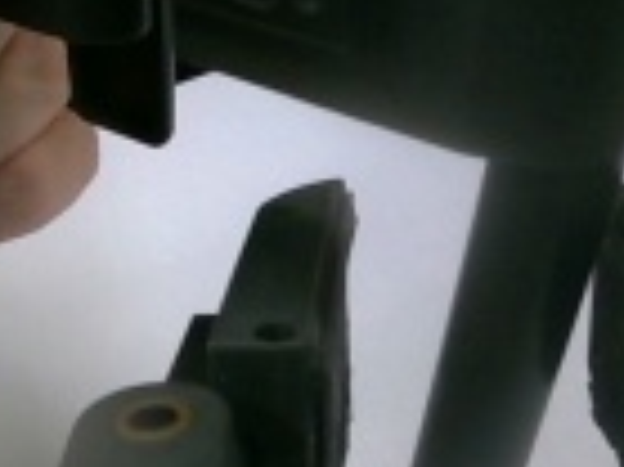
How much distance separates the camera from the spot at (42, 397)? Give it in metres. I'd say 0.304 m.
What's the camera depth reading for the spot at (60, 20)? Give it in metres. About 0.072 m.
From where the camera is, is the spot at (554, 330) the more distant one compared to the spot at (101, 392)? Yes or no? No
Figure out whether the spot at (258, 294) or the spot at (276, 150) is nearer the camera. the spot at (258, 294)
